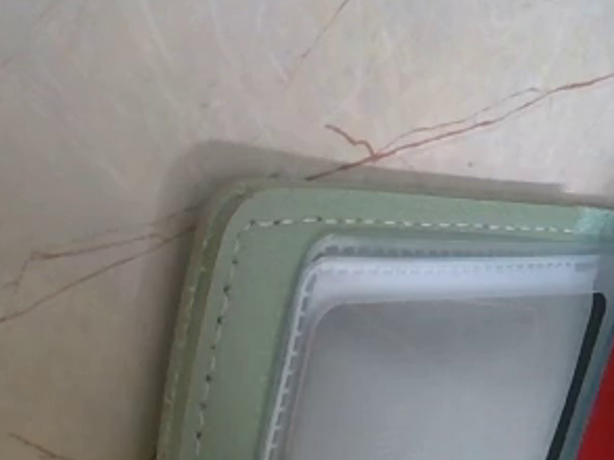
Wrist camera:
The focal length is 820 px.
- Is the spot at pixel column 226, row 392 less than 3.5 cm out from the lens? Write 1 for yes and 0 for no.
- 0
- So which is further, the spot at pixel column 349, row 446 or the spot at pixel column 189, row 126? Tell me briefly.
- Looks like the spot at pixel column 349, row 446.
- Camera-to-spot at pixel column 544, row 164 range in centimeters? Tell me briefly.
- I'd say 11 cm.
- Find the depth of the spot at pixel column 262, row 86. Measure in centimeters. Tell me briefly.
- 8 cm or so.
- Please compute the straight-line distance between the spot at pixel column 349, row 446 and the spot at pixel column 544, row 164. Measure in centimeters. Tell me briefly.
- Somewhere around 4 cm.
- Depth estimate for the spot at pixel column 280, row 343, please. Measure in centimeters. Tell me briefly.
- I'd say 8 cm.
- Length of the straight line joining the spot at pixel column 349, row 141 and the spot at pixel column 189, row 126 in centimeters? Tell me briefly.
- Straight line: 2 cm.
